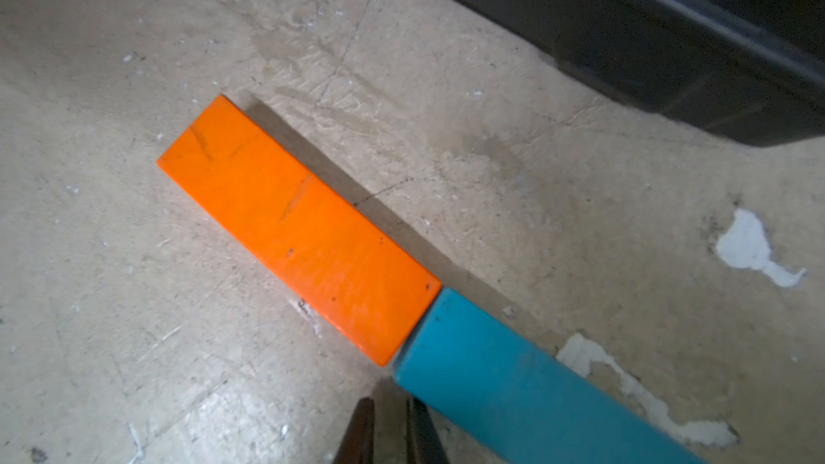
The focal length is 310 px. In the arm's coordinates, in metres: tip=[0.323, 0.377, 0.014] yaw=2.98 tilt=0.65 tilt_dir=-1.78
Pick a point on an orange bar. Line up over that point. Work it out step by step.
Orange bar: pixel (298, 230)
Going straight down, the gripper lands at: (389, 412)
Error right in the image ≈ -0.029 m
Error up in the image ≈ 0.051 m
Image right, in the arm's axes = (cos(yaw), sin(yaw)) = (cos(2.98), sin(2.98)) = (-0.987, 0.161)
Image up, in the arm's axes = (-sin(yaw), cos(yaw)) = (-0.161, -0.987)
Move = error right × image right + error up × image up = -0.029 × (-0.987, 0.161) + 0.051 × (-0.161, -0.987) = (0.020, -0.055) m
New position = tip + move = (0.323, 0.377) + (0.020, -0.055) = (0.343, 0.322) m
Length of the move = √(0.020² + (-0.055)²) = 0.059 m
Lined up before moving (within 0.02 m)? 0.059 ≥ 0.02, so no
